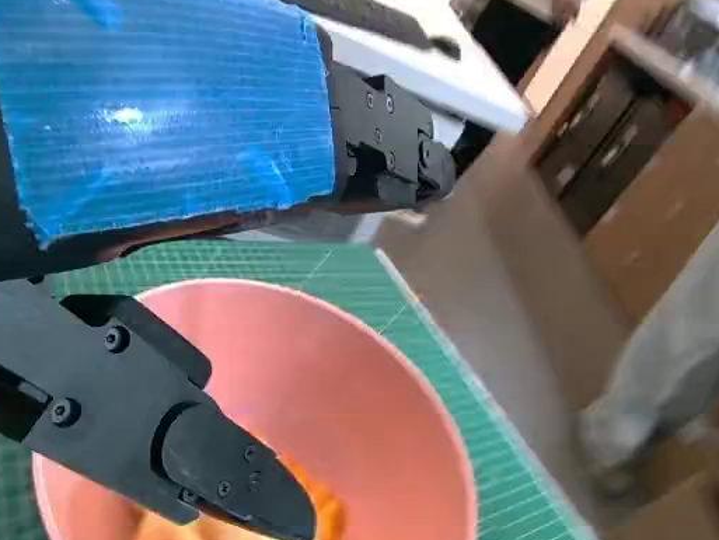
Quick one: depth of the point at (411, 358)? From the look of it, the point at (411, 358) is 0.47 meters from the camera.
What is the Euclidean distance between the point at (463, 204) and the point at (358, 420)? A string stretched from the point at (463, 204) to the point at (358, 420) would measure 2.30 meters.
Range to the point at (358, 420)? The depth of the point at (358, 420) is 0.32 meters.
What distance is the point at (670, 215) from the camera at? The point at (670, 215) appears at a camera distance of 2.20 meters.
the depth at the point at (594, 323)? The estimated depth of the point at (594, 323) from the camera is 2.17 meters.
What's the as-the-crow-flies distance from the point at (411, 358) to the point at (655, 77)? From the point at (411, 358) to the point at (655, 77) it is 2.54 meters.
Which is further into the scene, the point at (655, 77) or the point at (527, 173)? Checking the point at (655, 77) against the point at (527, 173), the farther from the camera turns out to be the point at (527, 173).
